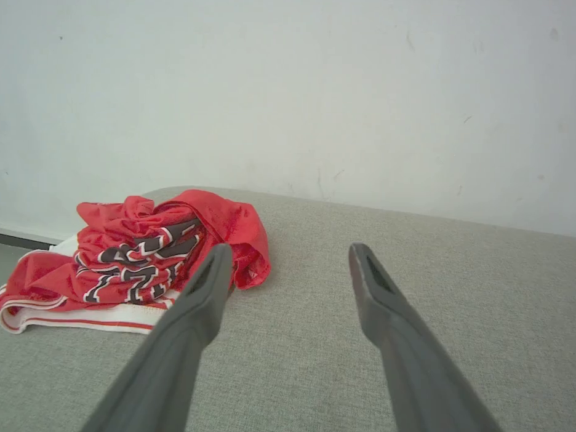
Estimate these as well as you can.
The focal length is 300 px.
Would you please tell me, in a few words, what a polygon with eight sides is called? An octagon
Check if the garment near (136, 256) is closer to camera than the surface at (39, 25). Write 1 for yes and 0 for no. 1
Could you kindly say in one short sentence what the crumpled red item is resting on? It is resting on a grey surface.
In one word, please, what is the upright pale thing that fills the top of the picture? Wall
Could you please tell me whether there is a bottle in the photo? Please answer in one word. No
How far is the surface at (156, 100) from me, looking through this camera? It's 61.0 cm away.
